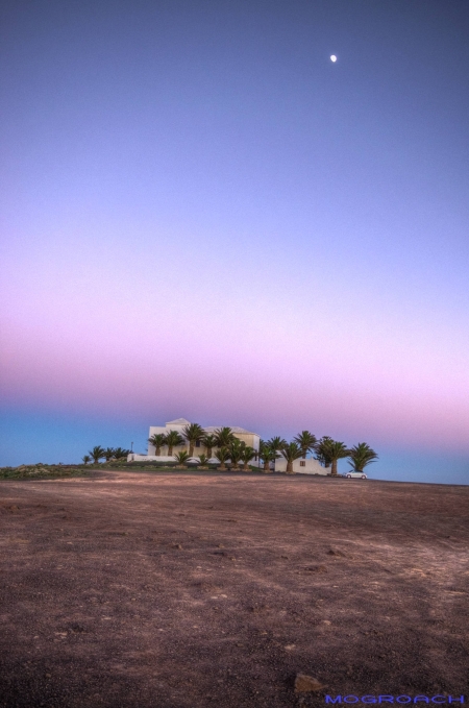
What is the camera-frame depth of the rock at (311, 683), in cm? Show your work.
Opposite edges: (293, 687), (324, 686)
True size across the line of sight ≈ 26.7 cm
Size in the image = √((324 - 293)² + (687 - 686)²) = 31 px
Focal length ≈ 430 px
Distance = focal length · true size / size in the image = 430 · 26.7 / 31 = 370.4 cm
